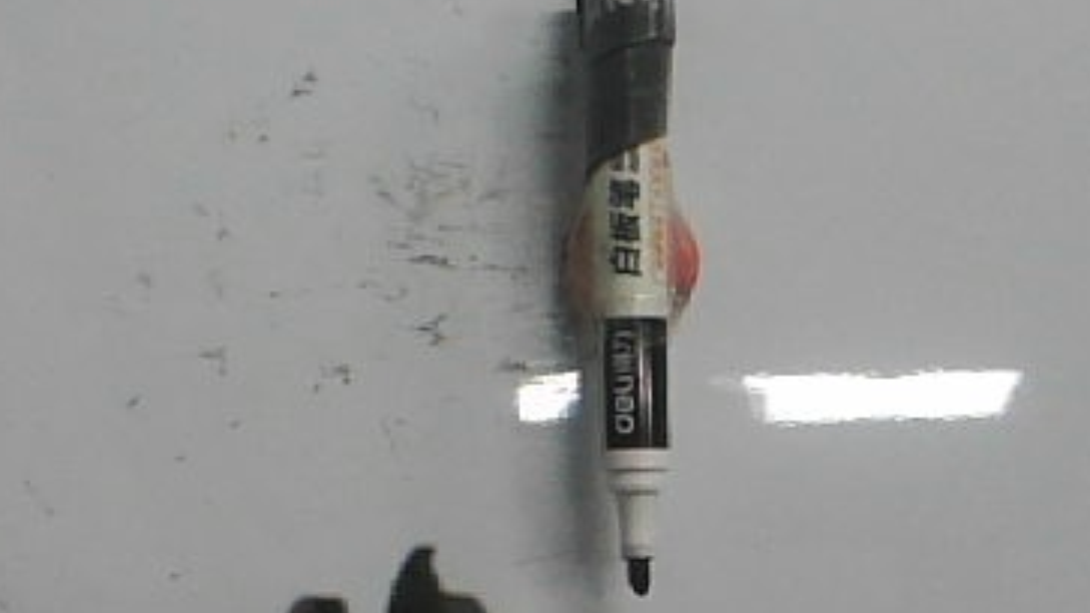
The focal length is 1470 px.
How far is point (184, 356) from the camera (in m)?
0.34
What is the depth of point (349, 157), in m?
0.34
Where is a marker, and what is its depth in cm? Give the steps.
Position in the image: (629, 280)
Endpoints: (566, 273), (698, 273)
Size in the image = 698 - 566 = 132 px
Physical size ~ 2.9 cm
Depth = focal length * physical size / size in the image = 1470 * 2.9 / 132 = 32.3 cm
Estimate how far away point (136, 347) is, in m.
0.34
